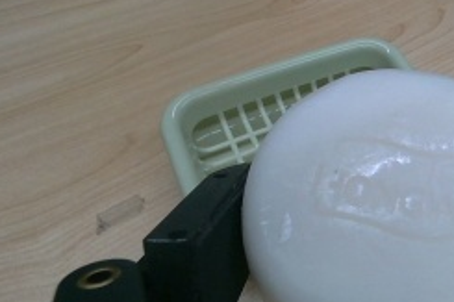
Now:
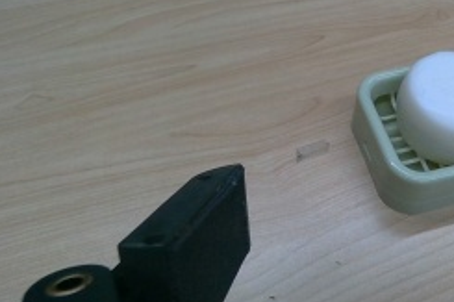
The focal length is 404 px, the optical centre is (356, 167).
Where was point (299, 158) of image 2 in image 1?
[101, 228]
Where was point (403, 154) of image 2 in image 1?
hidden
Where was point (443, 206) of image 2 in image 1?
hidden
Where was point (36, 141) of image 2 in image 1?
out of view
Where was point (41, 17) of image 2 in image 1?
out of view
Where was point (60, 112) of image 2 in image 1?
out of view
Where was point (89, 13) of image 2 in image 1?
out of view
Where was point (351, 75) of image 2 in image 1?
[177, 94]
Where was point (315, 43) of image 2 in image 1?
[129, 57]
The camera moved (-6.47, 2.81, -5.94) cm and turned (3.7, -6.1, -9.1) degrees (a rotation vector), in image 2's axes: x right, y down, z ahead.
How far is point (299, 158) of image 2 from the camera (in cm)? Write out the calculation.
Match in image 1: (101, 228)
Lens distortion: small
Corrected for the turn = (101, 228) rotated by (-3.7, 6.1, 9.1) degrees = (148, 215)
Parallax in x = 148 - 299 = -151 px
Pixels from centre = 148 - 356 = -208 px
Depth = (focal length · move right - pixels from centre · move ahead) / parallax = (404 · (-6.47) - (-208) · (-5.94)) / (-151) = (-2613.88 - 1235.52) / (-151) = -3849.4 / (-151) = 25.5 cm
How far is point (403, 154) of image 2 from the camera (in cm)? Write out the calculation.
Match in image 1: hidden, so can't triangulate
Depth ≈ 23.8 cm
